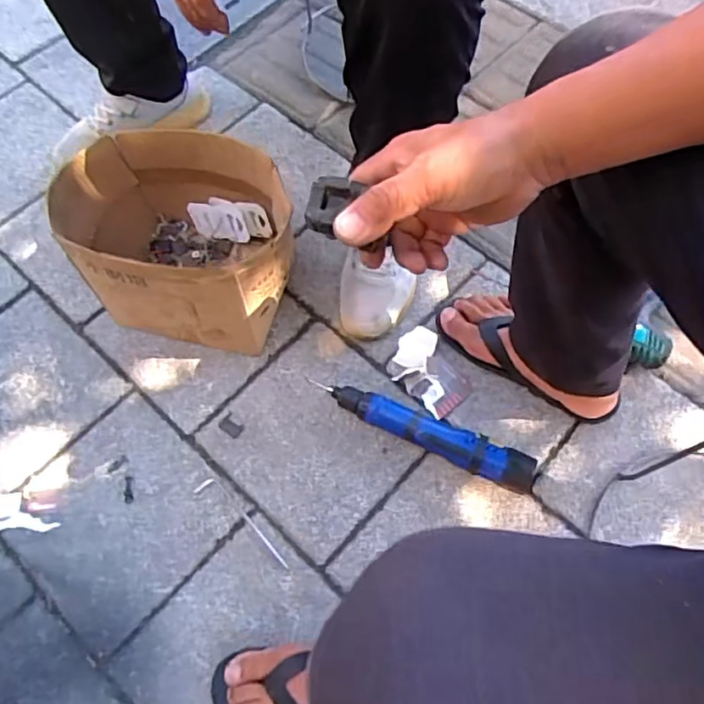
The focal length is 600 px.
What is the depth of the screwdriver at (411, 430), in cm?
79.3
